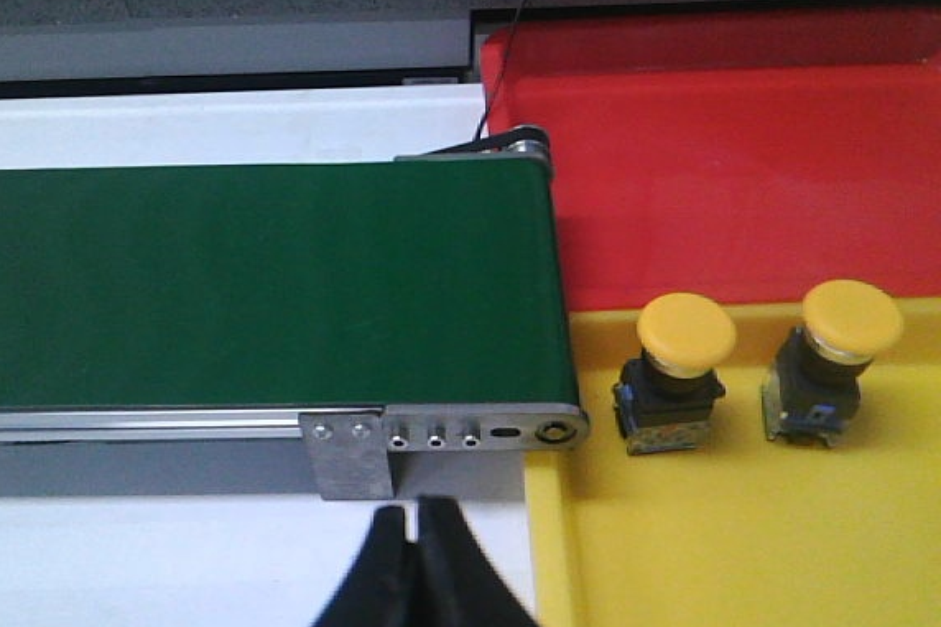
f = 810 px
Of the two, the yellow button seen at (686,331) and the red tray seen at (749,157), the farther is the red tray.
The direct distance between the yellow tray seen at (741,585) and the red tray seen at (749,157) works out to 28 centimetres.
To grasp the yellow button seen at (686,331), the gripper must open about 4 centimetres.
